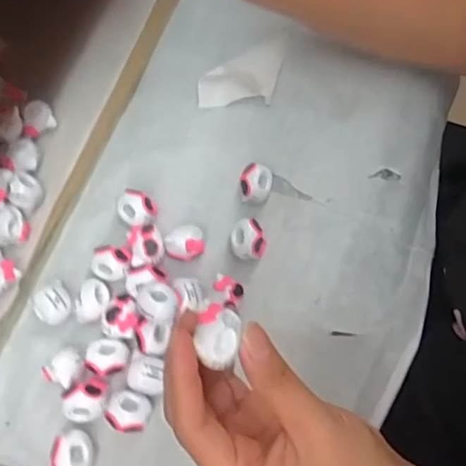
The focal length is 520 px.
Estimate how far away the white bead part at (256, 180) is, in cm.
35.0
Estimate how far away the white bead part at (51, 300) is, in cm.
31.9
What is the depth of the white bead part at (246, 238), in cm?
33.7
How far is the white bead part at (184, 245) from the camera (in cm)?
33.5
